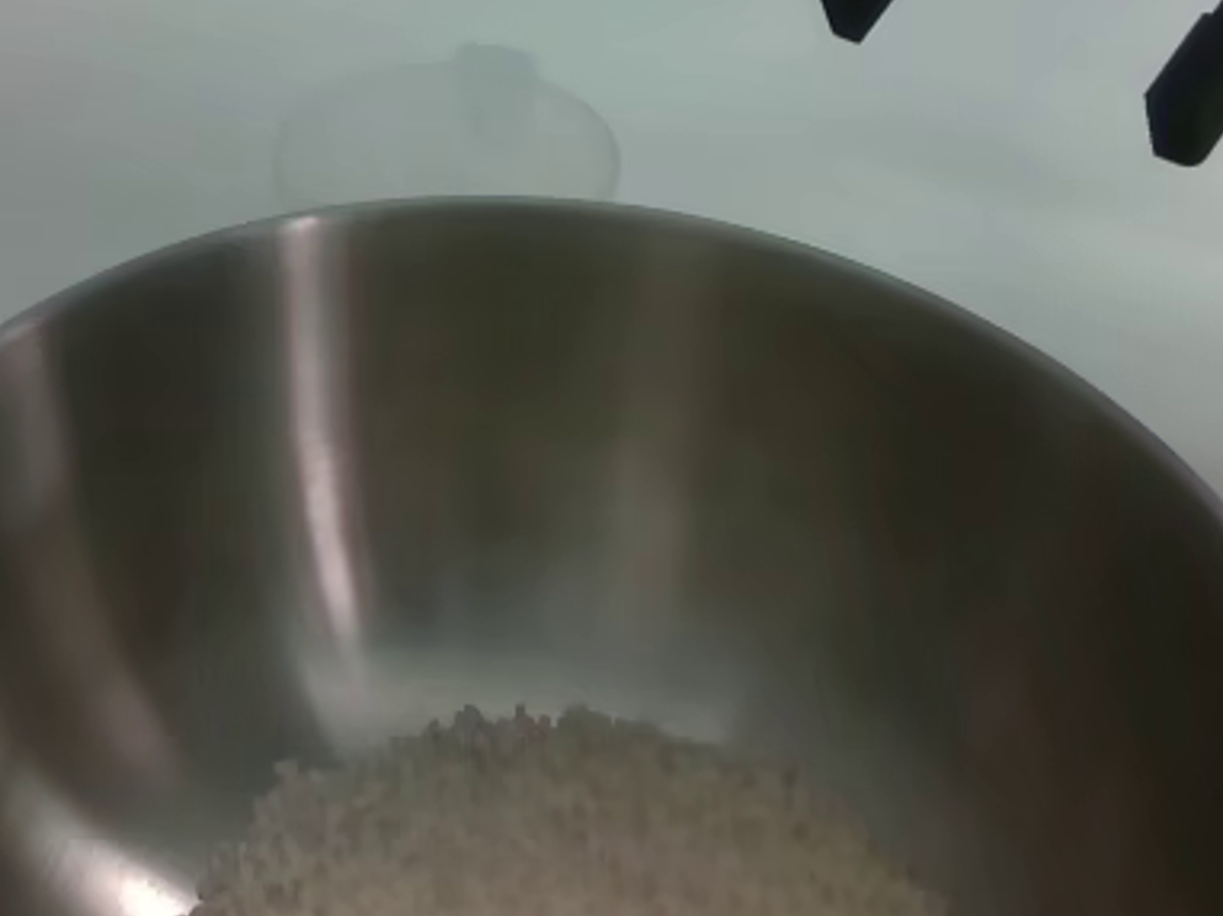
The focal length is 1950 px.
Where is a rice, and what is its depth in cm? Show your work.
Position in the image: (581, 875)
Opposite edges: (209, 875), (901, 875)
Size in pixels = 901 - 209 = 692 px
True size ≈ 12.0 cm
Distance = focal length × true size / size in pixels = 1950 × 12.0 / 692 = 33.8 cm
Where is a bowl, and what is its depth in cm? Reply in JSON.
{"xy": [305, 485], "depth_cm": 37.1}
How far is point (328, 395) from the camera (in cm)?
37.0
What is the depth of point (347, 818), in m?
0.353
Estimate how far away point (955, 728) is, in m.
0.342
